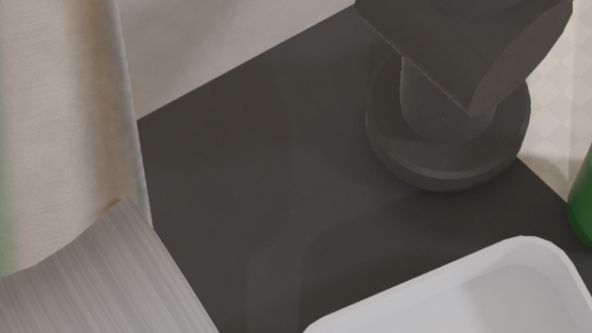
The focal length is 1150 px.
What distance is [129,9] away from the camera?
51.00 inches

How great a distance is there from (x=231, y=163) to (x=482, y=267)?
0.686ft

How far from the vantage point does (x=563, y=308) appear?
2.746 ft

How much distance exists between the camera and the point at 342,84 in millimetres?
918

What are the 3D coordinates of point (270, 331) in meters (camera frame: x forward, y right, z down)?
(0.845, -0.019, 0.121)

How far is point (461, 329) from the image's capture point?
83.5cm

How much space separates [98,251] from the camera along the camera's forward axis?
1.319ft

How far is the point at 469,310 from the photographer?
840mm

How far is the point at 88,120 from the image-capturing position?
44.5cm

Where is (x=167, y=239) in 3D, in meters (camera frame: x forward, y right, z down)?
(0.877, -0.098, 0.056)

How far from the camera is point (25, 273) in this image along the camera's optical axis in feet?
1.337

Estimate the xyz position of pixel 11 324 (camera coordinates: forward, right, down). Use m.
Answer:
(0.390, -0.097, 0.054)

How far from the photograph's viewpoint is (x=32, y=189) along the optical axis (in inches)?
16.78
